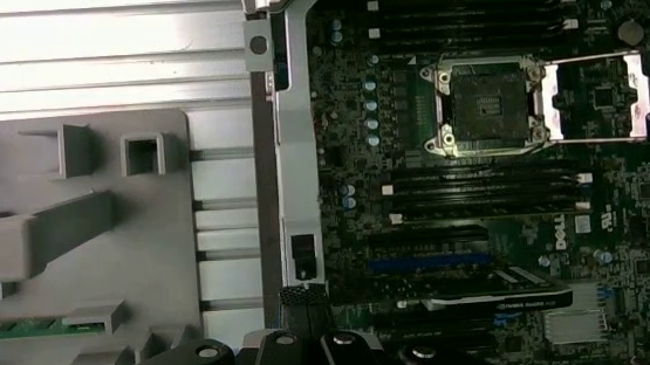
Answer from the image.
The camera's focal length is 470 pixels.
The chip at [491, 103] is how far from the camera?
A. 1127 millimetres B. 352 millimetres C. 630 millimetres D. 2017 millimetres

B. 352 millimetres

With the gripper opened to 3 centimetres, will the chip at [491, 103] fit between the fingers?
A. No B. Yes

A. No

